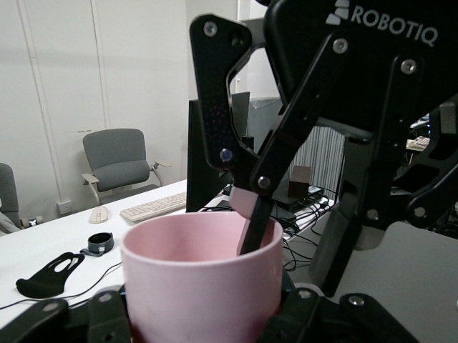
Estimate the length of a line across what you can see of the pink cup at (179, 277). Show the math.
True size: about 5.8 cm
Edges: (125, 277), (280, 277)
Apparent size = 280 - 125 = 155 px
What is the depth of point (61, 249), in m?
0.860
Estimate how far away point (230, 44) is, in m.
0.106
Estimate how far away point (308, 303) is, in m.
0.106
